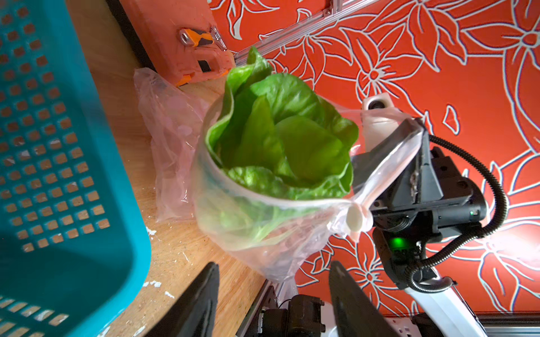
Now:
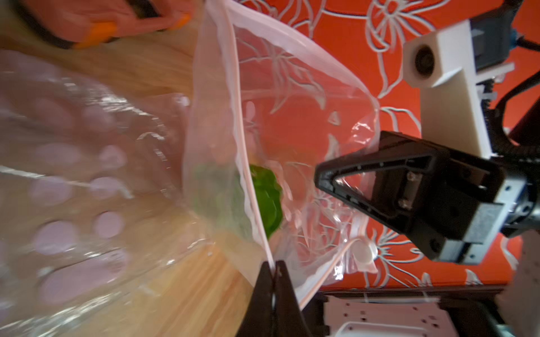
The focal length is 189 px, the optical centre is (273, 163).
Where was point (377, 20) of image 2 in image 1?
[364, 82]
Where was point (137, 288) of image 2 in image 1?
[181, 253]
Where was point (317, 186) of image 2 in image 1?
moved
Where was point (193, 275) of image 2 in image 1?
[214, 259]
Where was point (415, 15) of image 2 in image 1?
[390, 81]
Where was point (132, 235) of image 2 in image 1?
[181, 214]
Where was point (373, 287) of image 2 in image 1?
hidden
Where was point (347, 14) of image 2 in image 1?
[341, 76]
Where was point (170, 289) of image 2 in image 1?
[199, 263]
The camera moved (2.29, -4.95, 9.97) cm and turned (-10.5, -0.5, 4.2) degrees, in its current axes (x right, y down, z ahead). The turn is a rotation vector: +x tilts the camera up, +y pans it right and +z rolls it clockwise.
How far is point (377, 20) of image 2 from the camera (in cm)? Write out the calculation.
In image 1: (364, 82)
Lens distortion: small, but non-square pixels can throw off triangulation
Estimated depth: about 48.3 cm
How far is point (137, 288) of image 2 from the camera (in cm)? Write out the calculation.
In image 1: (181, 253)
Lens distortion: small, but non-square pixels can throw off triangulation
Estimated depth: about 21.9 cm
